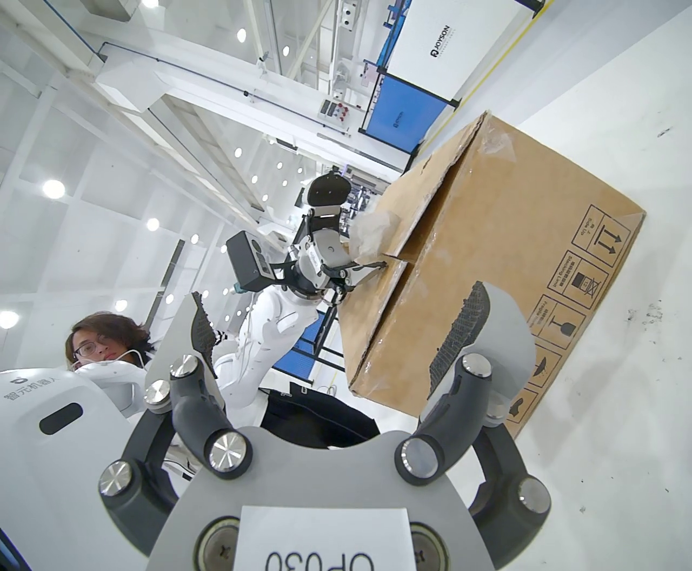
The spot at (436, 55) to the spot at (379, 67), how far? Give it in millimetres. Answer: 789 millimetres.
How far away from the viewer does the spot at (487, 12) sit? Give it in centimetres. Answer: 203.7 centimetres.
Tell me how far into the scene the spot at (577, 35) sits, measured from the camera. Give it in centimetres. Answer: 118.8 centimetres.
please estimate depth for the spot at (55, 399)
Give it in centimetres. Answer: 32.6 centimetres.
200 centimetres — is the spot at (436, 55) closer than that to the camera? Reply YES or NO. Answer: NO.
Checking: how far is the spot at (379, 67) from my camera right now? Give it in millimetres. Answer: 3177 millimetres.
